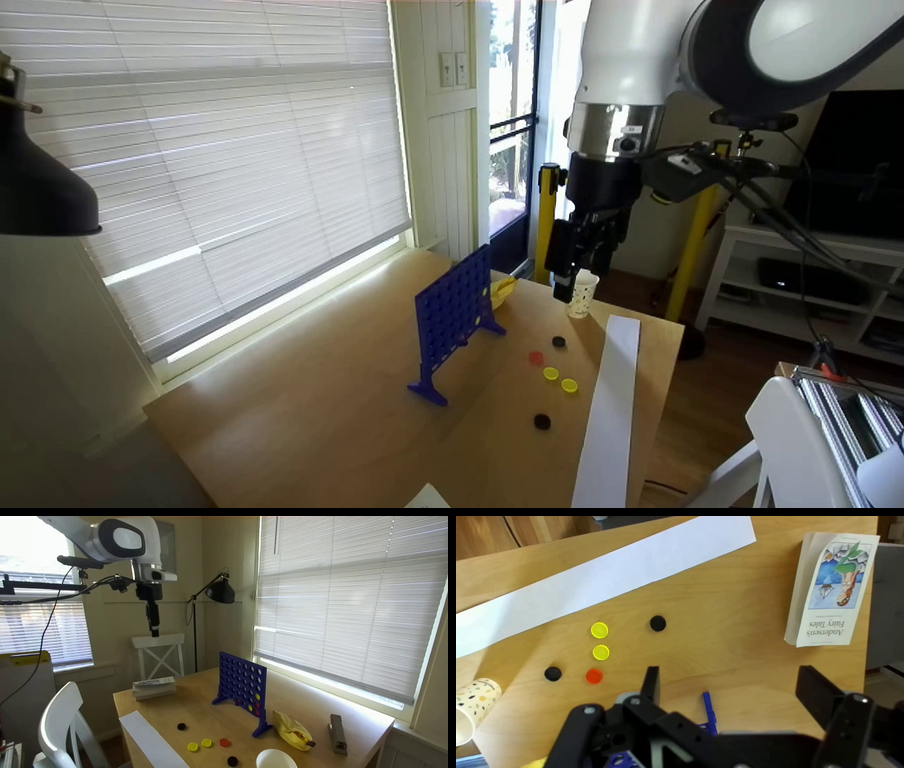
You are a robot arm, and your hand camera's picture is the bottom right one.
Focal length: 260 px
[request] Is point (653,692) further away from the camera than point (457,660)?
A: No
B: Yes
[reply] A
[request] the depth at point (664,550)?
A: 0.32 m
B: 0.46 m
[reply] B
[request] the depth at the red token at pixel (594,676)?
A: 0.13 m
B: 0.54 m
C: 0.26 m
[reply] B
